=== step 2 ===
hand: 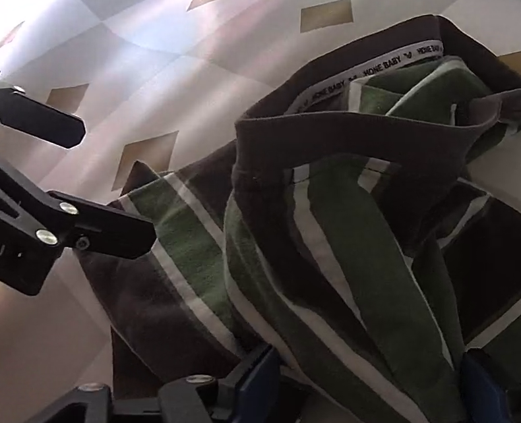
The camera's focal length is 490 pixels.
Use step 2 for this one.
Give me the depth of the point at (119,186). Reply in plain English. Somewhere near 32 cm.
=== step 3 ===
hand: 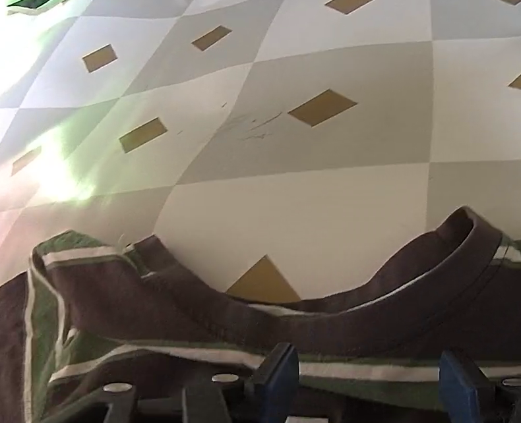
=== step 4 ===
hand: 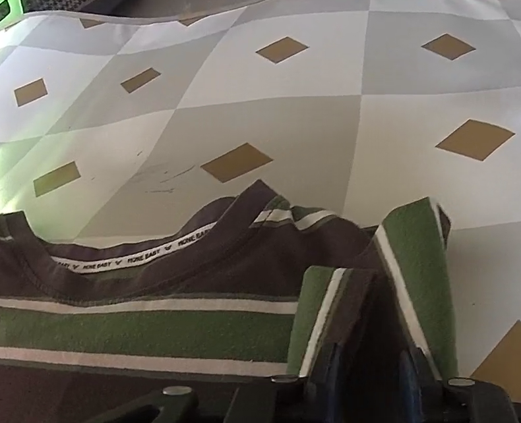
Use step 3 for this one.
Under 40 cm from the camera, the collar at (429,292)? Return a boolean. true
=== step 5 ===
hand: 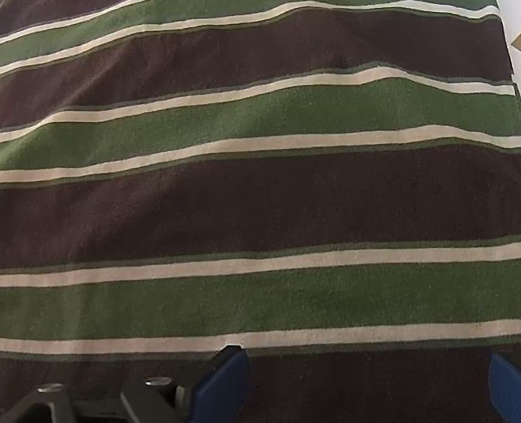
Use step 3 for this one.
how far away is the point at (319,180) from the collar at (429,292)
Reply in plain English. Around 12 cm, point to point.
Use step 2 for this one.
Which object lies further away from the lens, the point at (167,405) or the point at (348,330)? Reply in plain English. Looks like the point at (348,330).
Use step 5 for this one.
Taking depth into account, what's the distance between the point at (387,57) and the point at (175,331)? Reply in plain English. The distance is about 15 cm.
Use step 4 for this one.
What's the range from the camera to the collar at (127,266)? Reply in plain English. It's about 26 cm away.
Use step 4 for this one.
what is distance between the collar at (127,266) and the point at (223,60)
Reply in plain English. Roughly 30 cm.
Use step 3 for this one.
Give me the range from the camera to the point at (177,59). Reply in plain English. It's 56 cm away.
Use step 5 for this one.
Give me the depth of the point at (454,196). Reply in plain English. The depth is 18 cm.
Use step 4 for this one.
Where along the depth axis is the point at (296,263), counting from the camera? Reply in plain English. 23 cm, roughly.
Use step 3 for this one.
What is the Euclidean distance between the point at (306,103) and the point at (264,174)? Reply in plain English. About 10 cm apart.
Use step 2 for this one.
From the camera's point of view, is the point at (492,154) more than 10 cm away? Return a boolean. true
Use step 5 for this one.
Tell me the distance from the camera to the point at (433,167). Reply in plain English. Approximately 19 cm.
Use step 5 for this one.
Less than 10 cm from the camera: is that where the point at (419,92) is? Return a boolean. false
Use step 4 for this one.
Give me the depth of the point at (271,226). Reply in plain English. Around 24 cm.
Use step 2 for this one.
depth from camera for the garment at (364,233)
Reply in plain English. Maybe 13 cm.
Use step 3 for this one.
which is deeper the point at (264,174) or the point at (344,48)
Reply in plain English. The point at (344,48) is farther.
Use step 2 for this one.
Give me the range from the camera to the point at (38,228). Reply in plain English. Approximately 14 cm.
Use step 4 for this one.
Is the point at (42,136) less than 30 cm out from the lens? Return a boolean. false
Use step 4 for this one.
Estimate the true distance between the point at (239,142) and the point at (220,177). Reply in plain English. 5 cm
